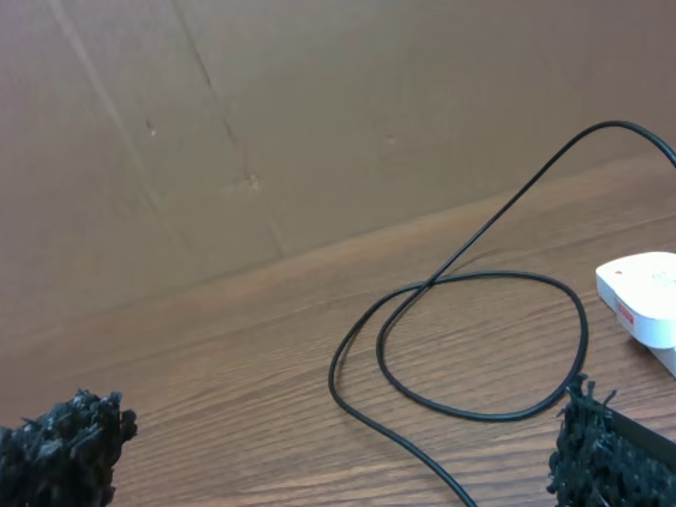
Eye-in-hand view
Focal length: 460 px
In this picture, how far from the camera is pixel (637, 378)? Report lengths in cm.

Approximately 29.7 centimeters.

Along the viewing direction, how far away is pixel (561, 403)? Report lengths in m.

Approximately 0.301 meters.

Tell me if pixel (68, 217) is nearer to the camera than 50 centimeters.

No.

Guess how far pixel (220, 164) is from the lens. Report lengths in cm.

Approximately 62.2 centimeters.

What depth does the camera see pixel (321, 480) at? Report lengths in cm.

Approximately 31.6 centimeters.

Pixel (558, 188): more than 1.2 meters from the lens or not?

No.

